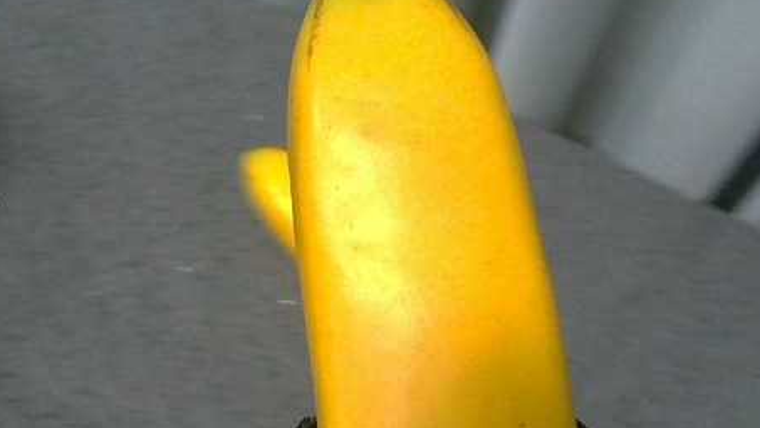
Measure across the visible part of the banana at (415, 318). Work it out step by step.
Physical size ~ 3.0 cm
Endpoints: (309, 337), (554, 295)
Size in the image = sqrt((554 - 309)**2 + (337 - 295)**2) = 249 px
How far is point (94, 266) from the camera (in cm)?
31.8
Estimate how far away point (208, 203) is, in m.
0.344
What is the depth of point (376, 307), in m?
0.075
